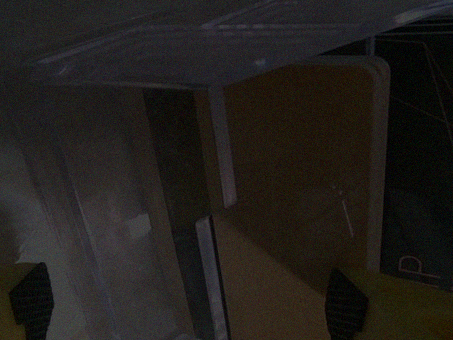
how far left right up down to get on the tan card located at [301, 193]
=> 0.023 metres right, then 0.022 metres up
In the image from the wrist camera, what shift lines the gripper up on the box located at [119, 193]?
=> 0.019 metres left, then 0.006 metres up
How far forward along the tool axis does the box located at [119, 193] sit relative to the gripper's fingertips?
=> About 0.026 metres
